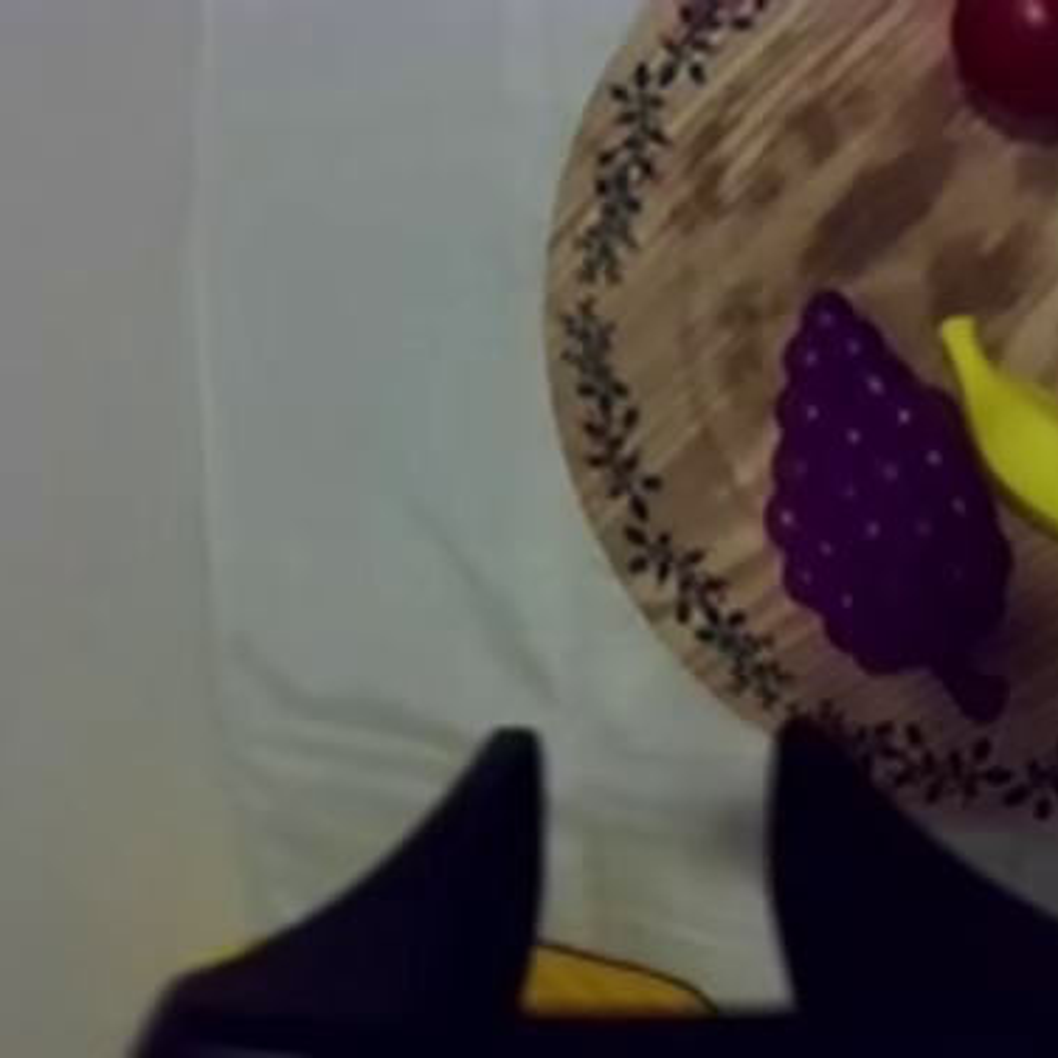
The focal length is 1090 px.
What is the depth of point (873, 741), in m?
0.36
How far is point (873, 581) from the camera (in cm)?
30.9
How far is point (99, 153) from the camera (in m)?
0.45
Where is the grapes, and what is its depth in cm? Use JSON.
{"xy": [890, 521], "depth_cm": 30.5}
